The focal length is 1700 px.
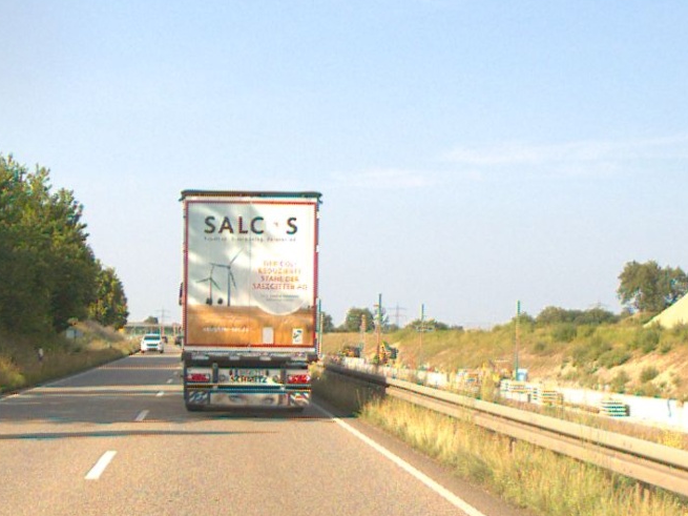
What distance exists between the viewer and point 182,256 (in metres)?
30.4

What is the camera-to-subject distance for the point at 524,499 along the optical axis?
1573 centimetres

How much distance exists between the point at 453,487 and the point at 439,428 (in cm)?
511

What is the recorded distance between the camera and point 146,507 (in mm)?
15127

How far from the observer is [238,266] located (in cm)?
3082

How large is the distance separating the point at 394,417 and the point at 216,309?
4.72m

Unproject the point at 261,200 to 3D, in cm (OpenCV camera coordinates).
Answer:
(-152, -101, 3089)

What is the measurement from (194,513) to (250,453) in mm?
7564

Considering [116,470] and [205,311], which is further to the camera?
[205,311]

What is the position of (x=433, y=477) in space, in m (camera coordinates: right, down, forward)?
(0.98, 2.32, 18.83)

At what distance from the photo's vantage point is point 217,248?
30801mm

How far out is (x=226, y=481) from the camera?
17.9 meters

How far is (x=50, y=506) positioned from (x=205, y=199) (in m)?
16.1

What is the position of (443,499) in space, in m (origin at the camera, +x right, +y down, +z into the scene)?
(0.95, 2.20, 16.18)

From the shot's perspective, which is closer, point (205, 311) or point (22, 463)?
point (22, 463)

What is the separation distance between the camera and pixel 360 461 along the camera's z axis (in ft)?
68.5

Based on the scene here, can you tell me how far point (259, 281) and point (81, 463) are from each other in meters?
11.2

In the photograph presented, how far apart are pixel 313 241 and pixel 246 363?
9.32 feet

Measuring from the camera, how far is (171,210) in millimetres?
30799

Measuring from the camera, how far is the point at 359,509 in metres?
15.2
